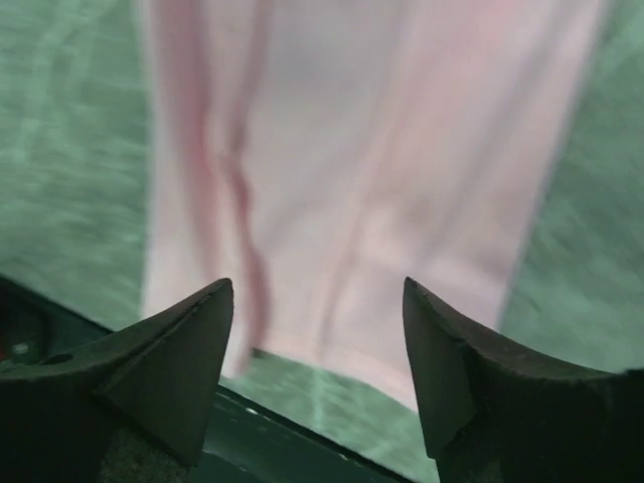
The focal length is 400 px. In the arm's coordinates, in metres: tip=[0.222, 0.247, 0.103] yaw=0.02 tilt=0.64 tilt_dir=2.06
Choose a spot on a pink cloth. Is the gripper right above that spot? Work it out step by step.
Pink cloth: pixel (349, 146)
Spot straight below the gripper: (374, 224)
Gap right in the image ≈ -0.015 m
Gap up in the image ≈ 0.044 m
Image right, in the arm's axes = (cos(yaw), sin(yaw)) = (cos(0.02), sin(0.02)) = (1.000, 0.020)
Image up, in the arm's axes = (-sin(yaw), cos(yaw)) = (-0.020, 1.000)
Move = gap right · image right + gap up · image up = -0.015 · (1.000, 0.020) + 0.044 · (-0.020, 1.000) = (-0.016, 0.044) m
New position = tip + move = (0.222, 0.247) + (-0.016, 0.044) = (0.206, 0.291) m
Length of the move = √((-0.016)² + 0.044²) = 0.047 m
Lined up (within 0.02 m)? 0.047 ≥ 0.02, so no
